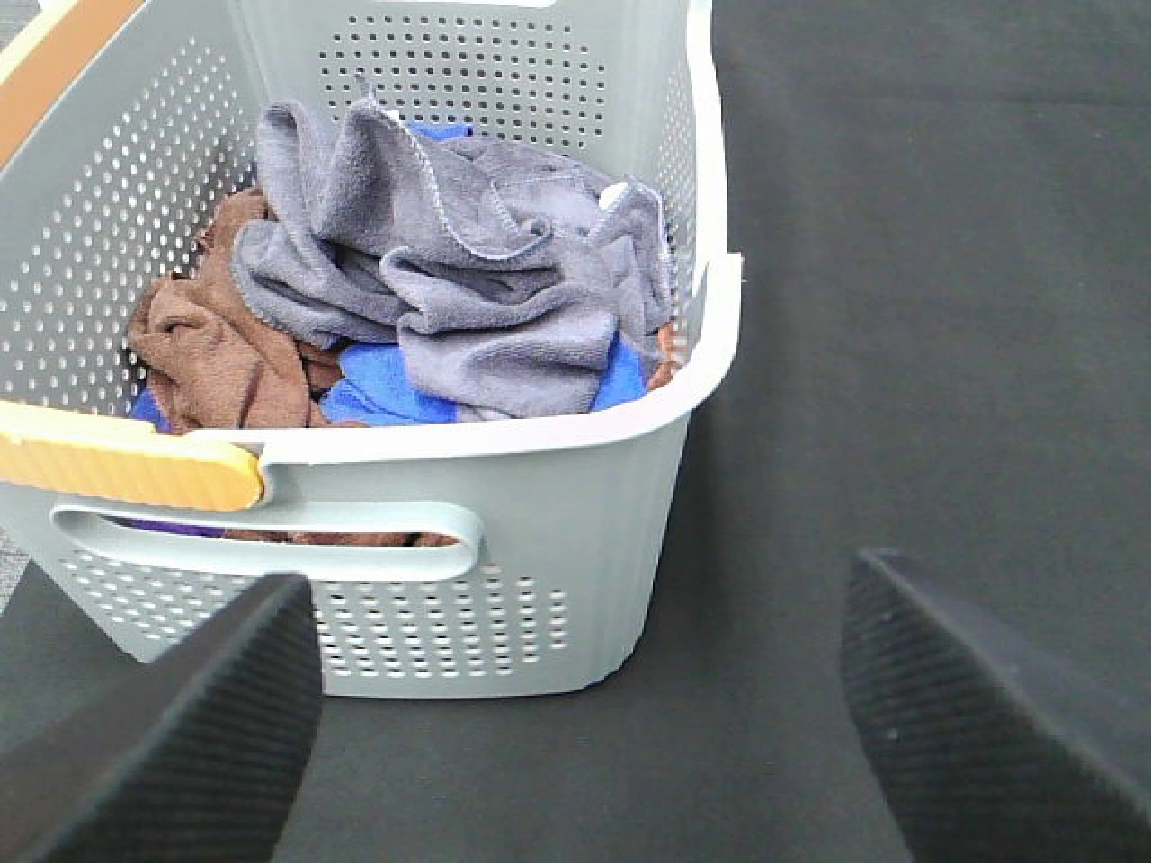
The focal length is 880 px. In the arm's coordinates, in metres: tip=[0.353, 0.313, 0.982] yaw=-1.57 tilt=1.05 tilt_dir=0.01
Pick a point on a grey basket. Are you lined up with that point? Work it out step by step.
Grey basket: at (542, 522)
Spot straight below the gripper: below the picture
Gap right in the picture ≈ -0.006 m
Gap up in the picture ≈ 0.081 m
Picture right, in the arm's axes = (cos(yaw), sin(yaw)) = (cos(-1.57), sin(-1.57)) = (0.001, -1.000)
Picture up, in the arm's axes = (-sin(yaw), cos(yaw)) = (1.000, 0.001)
Move = gap right · picture right + gap up · picture up = -0.006 · (0.001, -1.000) + 0.081 · (1.000, 0.001) = (0.081, 0.006) m
Target = tip + move = (0.353, 0.313) + (0.081, 0.006) = (0.434, 0.319) m
Distance to move = √(0.081² + 0.006²) = 0.081 m
Lined up (within 0.02 m)? 0.081 ≥ 0.02, so no
